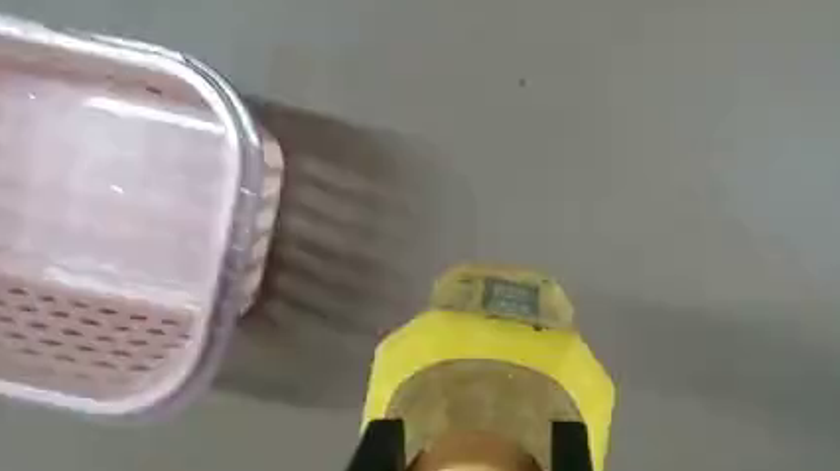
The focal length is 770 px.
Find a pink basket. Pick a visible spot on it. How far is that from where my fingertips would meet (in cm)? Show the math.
Where the fingertips would meet: at (479, 460), depth: about 15.6 cm
Pink basket: at (85, 182), depth: about 56.1 cm
Ahead = object depth - fingertip depth = 56.1 - 15.6 = 40.5 cm
Right of the fingertips: about -31.2 cm
Down from the fingertips: about -7.3 cm
Straight-line distance = sqrt(ahead^2 + right^2 + down^2) = sqrt(40.5^2 + (-31.2)^2 + (-7.3)^2) = 51.6 cm
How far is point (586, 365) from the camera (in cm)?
19.5
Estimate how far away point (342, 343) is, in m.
0.576
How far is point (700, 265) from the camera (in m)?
0.586
